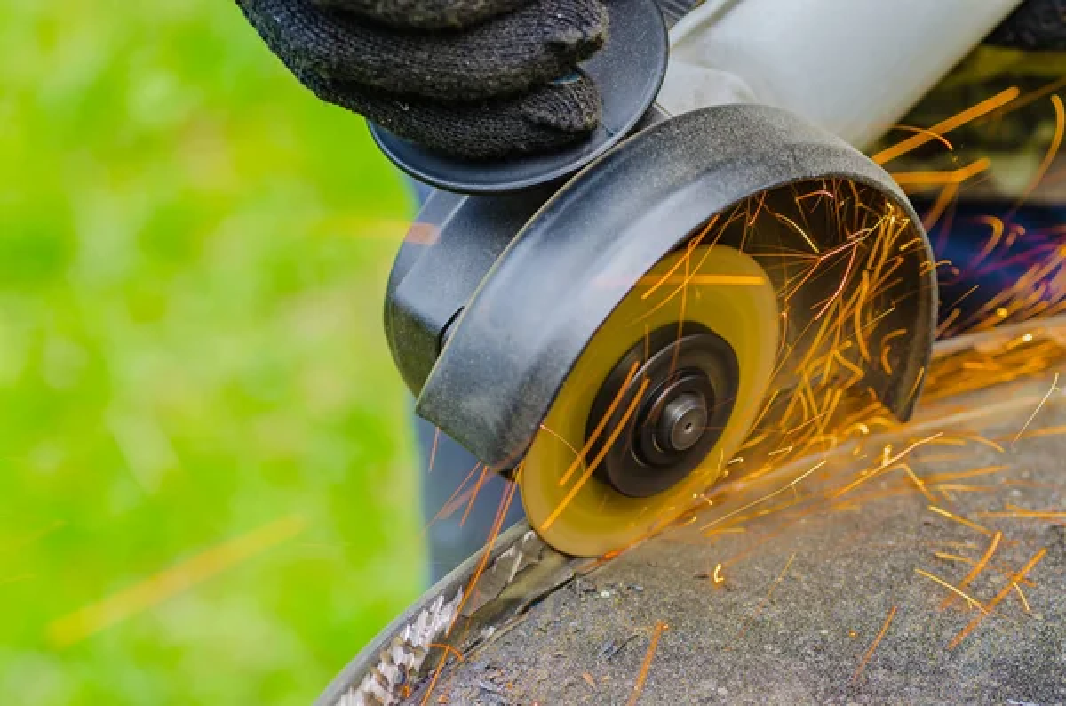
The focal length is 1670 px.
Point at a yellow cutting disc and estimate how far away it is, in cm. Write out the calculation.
Position in the image: (565, 424)
Edge pixels: (548, 541), (747, 256)
Apparent size = √((747 − 548)² + (541 − 256)²) = 348 px
Physical size ≈ 9.8 cm
Distance = focal length × physical size ÷ apparent size = 1670 × 9.8 ÷ 348 = 47.0 cm
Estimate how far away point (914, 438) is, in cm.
53.9
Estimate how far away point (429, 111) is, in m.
0.428
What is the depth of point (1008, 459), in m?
0.532
